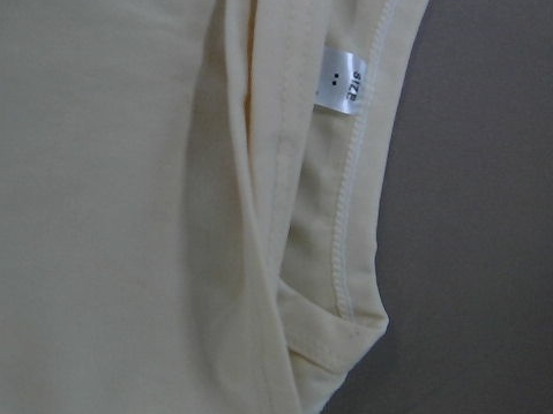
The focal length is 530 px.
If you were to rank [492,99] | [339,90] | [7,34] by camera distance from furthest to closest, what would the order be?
[492,99] > [339,90] > [7,34]

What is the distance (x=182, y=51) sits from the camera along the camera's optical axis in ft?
0.568

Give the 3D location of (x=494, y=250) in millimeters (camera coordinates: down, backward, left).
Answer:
(17, -211, -84)

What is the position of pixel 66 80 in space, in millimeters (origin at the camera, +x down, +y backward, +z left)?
(-41, -168, 67)

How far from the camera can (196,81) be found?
175 millimetres

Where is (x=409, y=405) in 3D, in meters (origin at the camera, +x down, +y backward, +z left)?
(0.074, -0.204, -0.049)

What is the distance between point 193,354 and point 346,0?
13.4cm

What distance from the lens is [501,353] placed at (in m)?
0.213

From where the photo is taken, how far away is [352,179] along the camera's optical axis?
191mm

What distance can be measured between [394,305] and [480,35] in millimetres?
109

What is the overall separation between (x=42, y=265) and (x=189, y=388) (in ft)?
0.209

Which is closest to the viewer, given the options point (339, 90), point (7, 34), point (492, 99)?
point (7, 34)

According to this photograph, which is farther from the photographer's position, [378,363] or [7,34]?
[378,363]

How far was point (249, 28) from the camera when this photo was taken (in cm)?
18.1

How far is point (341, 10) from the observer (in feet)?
0.612

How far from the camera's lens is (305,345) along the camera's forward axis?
0.190 m

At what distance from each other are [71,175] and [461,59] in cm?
14.9

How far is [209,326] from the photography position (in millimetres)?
183

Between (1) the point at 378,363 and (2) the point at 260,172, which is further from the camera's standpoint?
(1) the point at 378,363

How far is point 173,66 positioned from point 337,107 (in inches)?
2.30

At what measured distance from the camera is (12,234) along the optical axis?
0.549 ft

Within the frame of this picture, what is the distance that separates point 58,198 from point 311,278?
0.294ft
